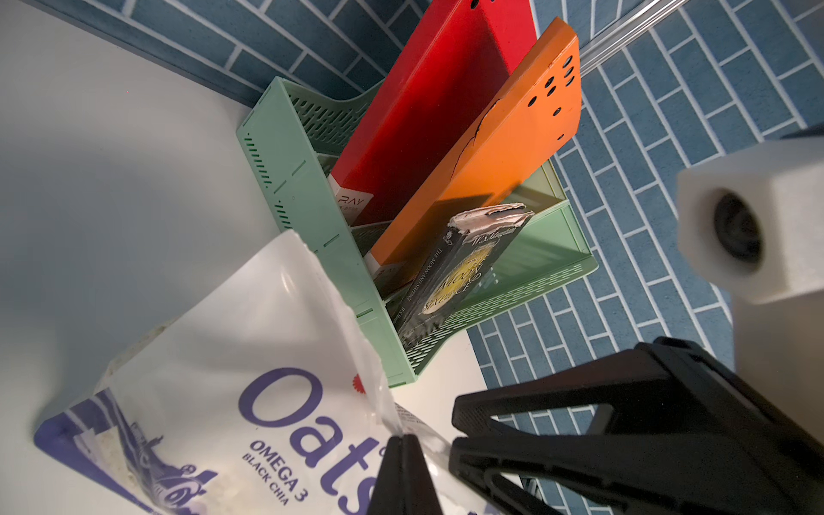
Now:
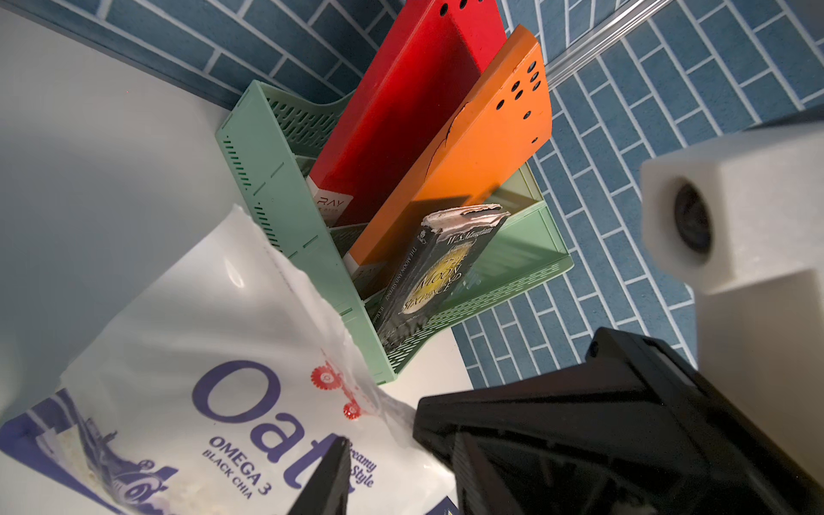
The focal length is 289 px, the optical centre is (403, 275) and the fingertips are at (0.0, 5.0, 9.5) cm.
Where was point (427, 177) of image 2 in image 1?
[454, 175]
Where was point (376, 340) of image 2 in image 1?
[397, 342]
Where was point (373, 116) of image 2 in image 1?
[398, 113]
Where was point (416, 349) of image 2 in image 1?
[435, 350]
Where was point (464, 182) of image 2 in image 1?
[488, 180]
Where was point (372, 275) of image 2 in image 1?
[392, 274]
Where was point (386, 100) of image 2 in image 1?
[411, 97]
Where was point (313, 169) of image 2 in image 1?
[335, 167]
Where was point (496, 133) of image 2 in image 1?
[525, 131]
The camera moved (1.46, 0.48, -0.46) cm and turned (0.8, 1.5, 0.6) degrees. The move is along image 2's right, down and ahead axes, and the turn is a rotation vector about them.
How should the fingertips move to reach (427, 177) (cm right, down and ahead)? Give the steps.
In image 1: (454, 175)
Lens distortion: small
Without the rotation = (454, 175) rotated by (-0.8, -1.5, -0.6) degrees = (445, 179)
Parallax in x = 445 - 427 = 18 px
Pixels from centre = 445 - 403 = 42 px
Depth = (focal length * move right - pixels from centre * move ahead) / parallax = (289 * 1.46 - 42 * (-0.46)) / 18 = (421.94 - (-19.32)) / 18 = 441.26 / 18 = 24.5 cm
Right of the camera ~ 2.1 cm
Down from the camera ~ -7.8 cm
Offset = (right, down, depth) - fingertips = (2.1, -7.8, 24.5) - (0.0, 5.0, 9.5) = (2.1, -12.8, 15.0) cm
Would closing now pinch that exact spot? no
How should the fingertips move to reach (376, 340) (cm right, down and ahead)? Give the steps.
In image 1: (397, 342)
Lens distortion: small
Without the rotation = (397, 342) rotated by (-0.8, -1.5, -0.6) degrees = (390, 346)
Parallax in x = 390 - 376 = 14 px
Pixels from centre = 390 - 403 = -13 px
Depth = (focal length * move right - pixels from centre * move ahead) / parallax = (289 * 1.46 - (-13) * (-0.46)) / 14 = (421.94 - 5.98) / 14 = 415.96 / 14 = 29.7 cm
Right of the camera ~ -2.7 cm
Down from the camera ~ 6.3 cm
Offset = (right, down, depth) - fingertips = (-2.7, 6.3, 29.7) - (0.0, 5.0, 9.5) = (-2.7, 1.3, 20.2) cm
Would closing now pinch that exact spot? no
